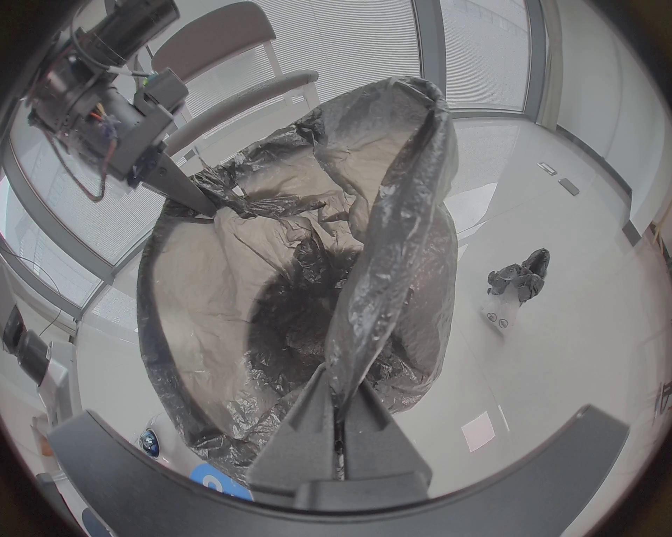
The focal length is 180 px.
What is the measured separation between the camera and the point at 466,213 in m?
0.520

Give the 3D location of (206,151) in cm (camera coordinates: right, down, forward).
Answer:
(-24.9, -22.5, 26.4)

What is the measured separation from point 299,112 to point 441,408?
2.161ft

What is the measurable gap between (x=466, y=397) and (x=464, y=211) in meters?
0.552

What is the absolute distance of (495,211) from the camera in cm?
49.6

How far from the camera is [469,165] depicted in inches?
25.70

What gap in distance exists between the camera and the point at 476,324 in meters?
0.351

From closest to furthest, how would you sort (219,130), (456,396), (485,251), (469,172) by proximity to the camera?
(219,130)
(456,396)
(485,251)
(469,172)

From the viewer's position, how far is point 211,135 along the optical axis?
0.244 meters

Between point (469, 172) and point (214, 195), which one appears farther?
point (469, 172)

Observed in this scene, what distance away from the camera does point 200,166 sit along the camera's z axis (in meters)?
0.282

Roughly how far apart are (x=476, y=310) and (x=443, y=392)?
8.15 inches

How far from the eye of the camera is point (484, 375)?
0.947 ft

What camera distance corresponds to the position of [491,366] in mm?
293

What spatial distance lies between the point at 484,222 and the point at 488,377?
0.469 metres

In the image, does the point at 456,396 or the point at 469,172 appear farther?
the point at 469,172

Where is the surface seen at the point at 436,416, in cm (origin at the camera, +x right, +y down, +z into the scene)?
(20.6, 30.2, 27.6)

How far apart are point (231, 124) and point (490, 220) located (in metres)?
0.754

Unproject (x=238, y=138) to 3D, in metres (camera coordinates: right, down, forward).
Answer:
(-0.187, -0.250, 0.277)

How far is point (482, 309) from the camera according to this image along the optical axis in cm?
35.1

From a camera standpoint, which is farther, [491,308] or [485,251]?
[485,251]

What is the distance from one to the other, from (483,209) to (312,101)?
2.050ft

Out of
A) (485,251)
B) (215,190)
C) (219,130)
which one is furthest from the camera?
(485,251)
